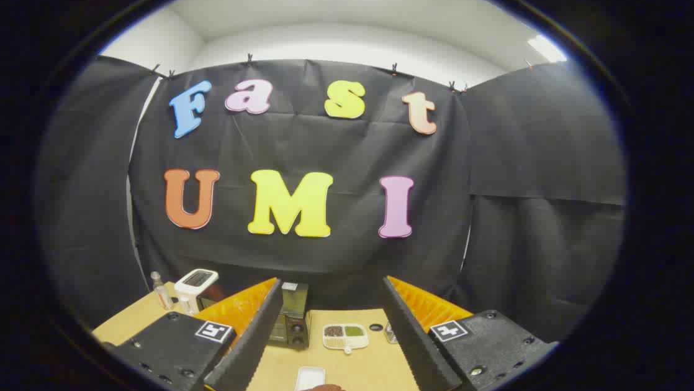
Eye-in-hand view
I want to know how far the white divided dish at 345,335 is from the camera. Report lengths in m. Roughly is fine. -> 0.53m
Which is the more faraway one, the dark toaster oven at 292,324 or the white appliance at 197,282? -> The white appliance
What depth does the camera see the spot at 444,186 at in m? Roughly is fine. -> 0.91m
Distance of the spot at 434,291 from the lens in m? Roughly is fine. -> 0.85m
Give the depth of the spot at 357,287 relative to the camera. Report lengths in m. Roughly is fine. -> 0.82m
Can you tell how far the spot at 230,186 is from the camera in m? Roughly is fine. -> 0.77m
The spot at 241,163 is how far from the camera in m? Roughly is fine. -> 0.78m
